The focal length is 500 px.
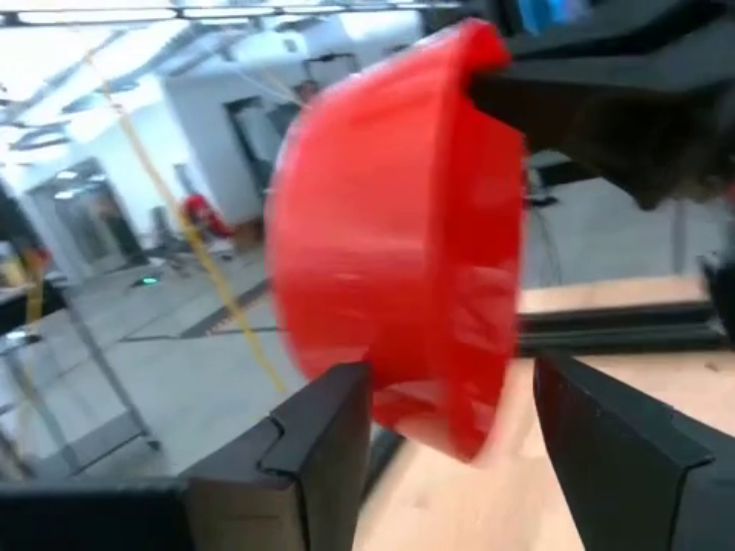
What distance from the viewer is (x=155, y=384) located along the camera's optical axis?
3.406 metres

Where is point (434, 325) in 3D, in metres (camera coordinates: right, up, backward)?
(0.015, -0.011, -0.113)

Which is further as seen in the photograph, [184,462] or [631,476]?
[184,462]

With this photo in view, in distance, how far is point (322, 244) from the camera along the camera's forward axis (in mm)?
124

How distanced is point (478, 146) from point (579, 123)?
3.7cm

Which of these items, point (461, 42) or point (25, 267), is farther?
point (25, 267)

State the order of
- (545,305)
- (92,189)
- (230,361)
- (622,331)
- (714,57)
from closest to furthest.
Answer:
(714,57), (622,331), (545,305), (230,361), (92,189)

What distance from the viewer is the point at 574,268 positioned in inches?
103.60

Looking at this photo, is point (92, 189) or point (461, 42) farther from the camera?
point (92, 189)

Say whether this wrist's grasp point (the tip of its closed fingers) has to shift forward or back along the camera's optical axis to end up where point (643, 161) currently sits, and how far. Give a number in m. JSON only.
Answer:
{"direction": "forward", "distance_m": 0.054}

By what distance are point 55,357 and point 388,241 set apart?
174.74 inches

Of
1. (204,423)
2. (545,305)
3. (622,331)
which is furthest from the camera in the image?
(204,423)

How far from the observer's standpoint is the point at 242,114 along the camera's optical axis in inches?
213.09

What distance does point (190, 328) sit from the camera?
4.384 m

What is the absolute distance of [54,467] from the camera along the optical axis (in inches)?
102.65

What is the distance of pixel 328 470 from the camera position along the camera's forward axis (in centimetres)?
7.1

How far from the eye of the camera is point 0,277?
2225mm

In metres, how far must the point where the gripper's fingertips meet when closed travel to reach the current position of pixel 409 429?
0.032

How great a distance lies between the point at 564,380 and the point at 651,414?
0.017m

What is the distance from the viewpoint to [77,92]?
488.2 cm

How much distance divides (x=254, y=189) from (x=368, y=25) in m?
2.164

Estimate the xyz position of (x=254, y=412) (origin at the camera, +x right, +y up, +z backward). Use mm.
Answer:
(-572, -704, -2577)

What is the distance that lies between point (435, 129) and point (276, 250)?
5.1cm

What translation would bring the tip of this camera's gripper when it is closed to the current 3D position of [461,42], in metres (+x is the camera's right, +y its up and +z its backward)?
(0.009, 0.086, -0.030)

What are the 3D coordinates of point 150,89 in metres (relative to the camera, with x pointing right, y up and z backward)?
(-2.161, 1.864, -5.116)

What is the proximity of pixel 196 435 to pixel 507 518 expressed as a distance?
2491 mm

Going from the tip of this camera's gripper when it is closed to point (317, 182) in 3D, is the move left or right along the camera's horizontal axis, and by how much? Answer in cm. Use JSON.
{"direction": "left", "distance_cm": 3.0}
